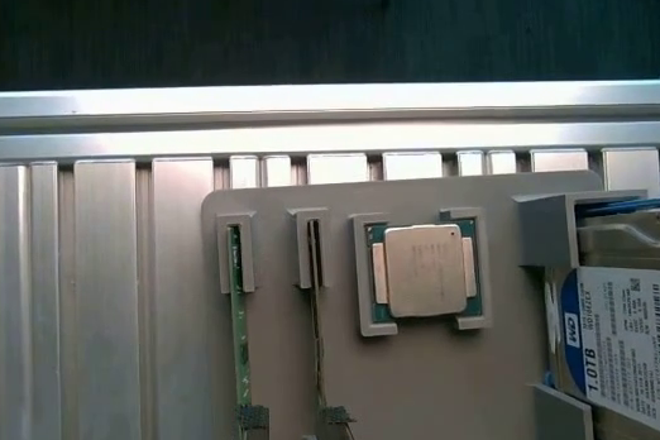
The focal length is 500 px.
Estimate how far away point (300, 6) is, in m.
1.128
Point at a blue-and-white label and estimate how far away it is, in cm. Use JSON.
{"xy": [618, 311], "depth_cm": 19.6}
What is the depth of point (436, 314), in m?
0.235
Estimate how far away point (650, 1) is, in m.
1.187
